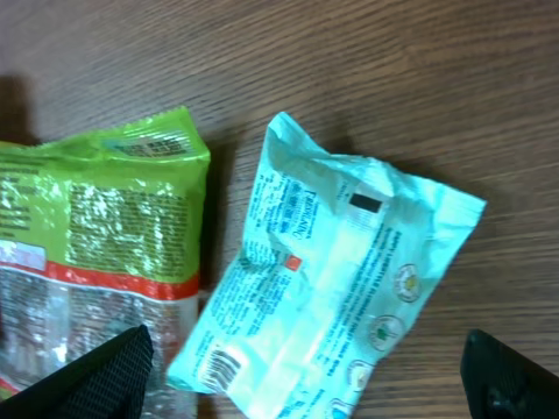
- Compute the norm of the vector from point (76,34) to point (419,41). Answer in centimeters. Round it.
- Roughly 18 cm.
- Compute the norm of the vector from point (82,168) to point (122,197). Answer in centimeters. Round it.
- Roughly 3 cm.
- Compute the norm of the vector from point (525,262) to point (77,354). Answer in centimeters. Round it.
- Roughly 20 cm.
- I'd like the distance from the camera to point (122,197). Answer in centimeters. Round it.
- Roughly 18 cm.
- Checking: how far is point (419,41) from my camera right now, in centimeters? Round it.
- Roughly 14 cm.
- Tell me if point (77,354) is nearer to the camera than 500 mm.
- Yes.
